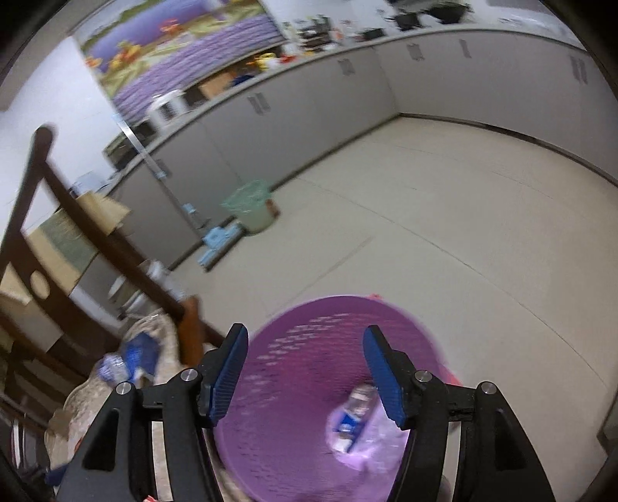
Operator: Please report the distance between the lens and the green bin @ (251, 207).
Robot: 117 centimetres
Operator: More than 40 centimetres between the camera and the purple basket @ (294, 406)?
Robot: no
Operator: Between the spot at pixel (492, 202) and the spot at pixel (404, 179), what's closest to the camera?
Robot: the spot at pixel (492, 202)
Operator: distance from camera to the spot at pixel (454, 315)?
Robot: 54 centimetres
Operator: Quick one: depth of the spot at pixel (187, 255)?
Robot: 152 centimetres
